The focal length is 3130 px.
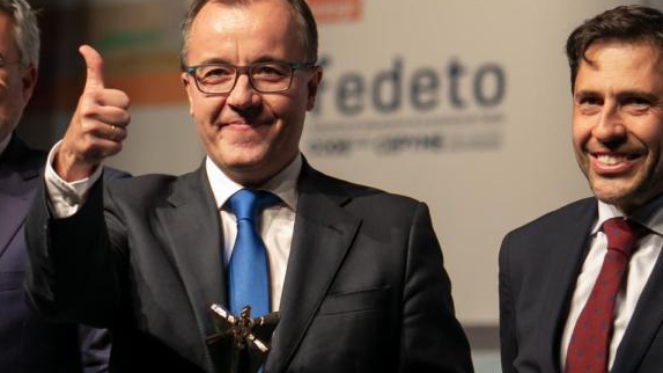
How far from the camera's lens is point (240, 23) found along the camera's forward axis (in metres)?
6.11

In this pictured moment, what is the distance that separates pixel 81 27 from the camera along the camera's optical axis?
47.2 ft

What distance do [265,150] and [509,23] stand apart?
6.32m

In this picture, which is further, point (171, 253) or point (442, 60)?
point (442, 60)

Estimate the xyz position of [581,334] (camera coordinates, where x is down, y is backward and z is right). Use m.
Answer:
(0.28, -6.03, 0.48)

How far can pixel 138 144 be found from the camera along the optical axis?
45.3ft

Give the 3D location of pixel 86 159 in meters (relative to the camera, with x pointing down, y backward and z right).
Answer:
(-0.05, -5.46, -0.43)

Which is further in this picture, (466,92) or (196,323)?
(466,92)

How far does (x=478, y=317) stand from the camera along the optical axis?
12317 mm

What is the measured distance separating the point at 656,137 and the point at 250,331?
3.16 ft

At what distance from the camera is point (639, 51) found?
6130 millimetres

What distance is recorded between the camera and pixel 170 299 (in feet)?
19.4

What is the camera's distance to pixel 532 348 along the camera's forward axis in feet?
20.3

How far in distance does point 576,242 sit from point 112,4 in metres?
8.02

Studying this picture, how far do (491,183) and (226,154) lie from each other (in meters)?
6.31

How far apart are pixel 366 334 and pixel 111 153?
2.40 ft

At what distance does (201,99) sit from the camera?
6077 millimetres

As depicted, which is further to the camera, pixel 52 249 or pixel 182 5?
pixel 182 5

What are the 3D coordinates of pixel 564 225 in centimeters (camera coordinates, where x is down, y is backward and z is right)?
(8, -646, 48)

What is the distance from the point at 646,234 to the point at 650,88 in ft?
1.00

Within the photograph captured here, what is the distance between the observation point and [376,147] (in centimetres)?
1271
